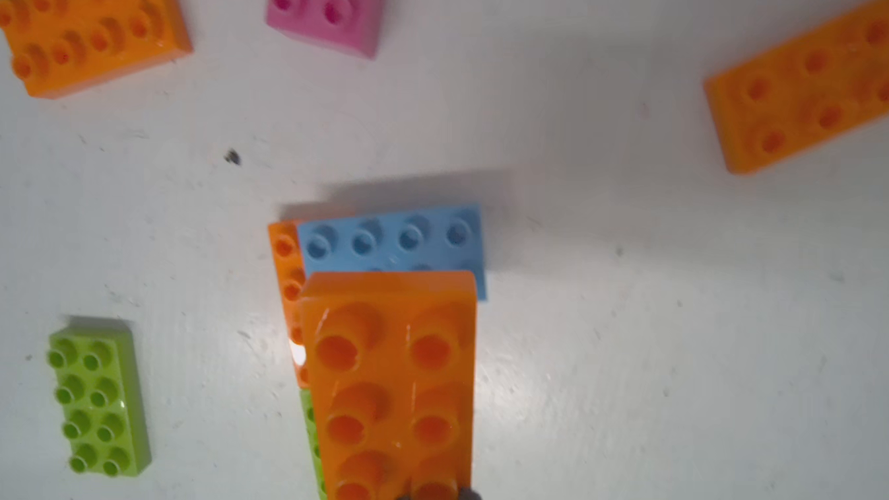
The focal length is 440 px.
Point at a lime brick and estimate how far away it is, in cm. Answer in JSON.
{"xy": [92, 354], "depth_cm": 14.5}
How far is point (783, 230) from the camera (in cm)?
11.3
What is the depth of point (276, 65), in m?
0.12
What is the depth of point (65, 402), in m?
0.15
